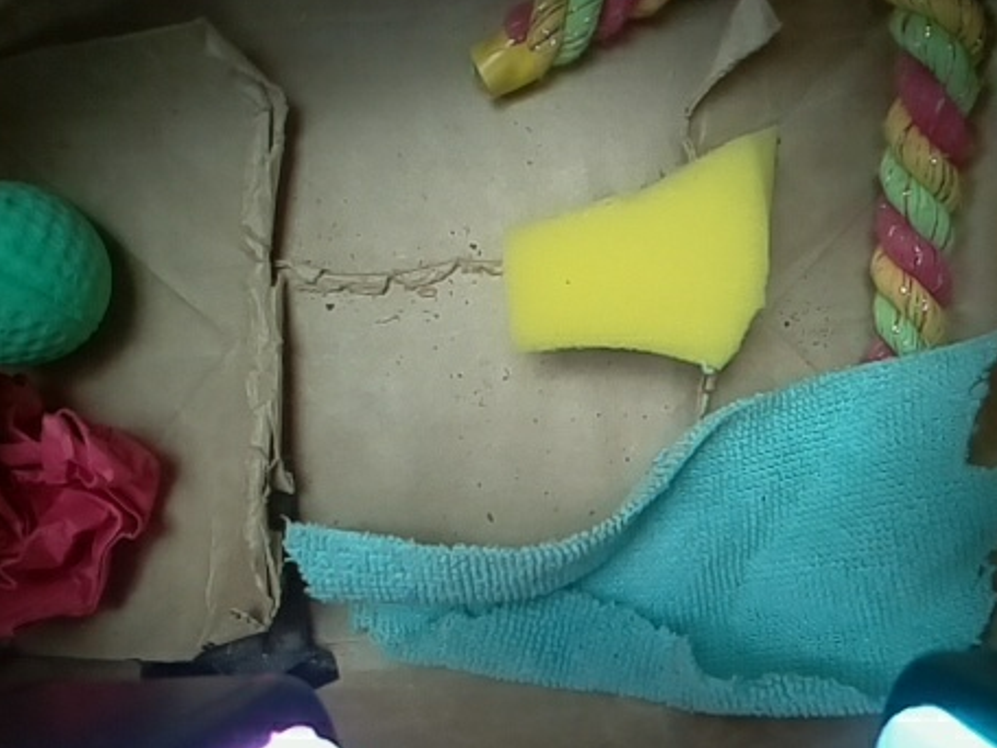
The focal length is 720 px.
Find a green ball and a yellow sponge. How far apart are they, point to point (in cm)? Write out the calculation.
Green ball: at (12, 272), depth ≈ 14.0 cm
Yellow sponge: at (657, 263), depth ≈ 14.8 cm
Difference in the image plane ≈ 13.3 cm
Depth difference = 14.8 − 14.0 = 0.8 cm
Total distance = √(difference in the image plane² + depth difference²) = √(13.3² + 0.8²) = 13.3 cm
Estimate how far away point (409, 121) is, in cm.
17.5
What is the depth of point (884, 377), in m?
0.17
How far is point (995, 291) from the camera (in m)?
0.16
